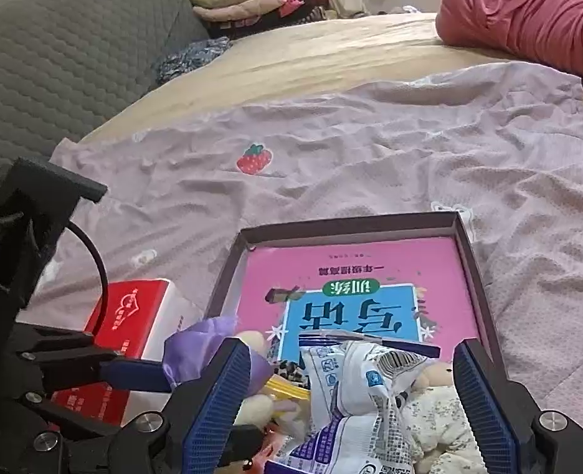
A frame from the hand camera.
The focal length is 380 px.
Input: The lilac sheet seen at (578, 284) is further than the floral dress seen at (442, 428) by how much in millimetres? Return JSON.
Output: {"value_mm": 85}
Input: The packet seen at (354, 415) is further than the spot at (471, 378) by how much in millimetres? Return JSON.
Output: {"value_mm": 68}
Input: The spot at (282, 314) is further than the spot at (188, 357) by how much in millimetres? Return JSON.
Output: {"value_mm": 140}
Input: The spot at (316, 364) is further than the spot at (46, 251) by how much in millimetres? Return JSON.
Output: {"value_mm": 106}
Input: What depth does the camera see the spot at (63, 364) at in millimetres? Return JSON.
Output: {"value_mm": 156}
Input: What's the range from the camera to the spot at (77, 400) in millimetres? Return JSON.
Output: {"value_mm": 211}
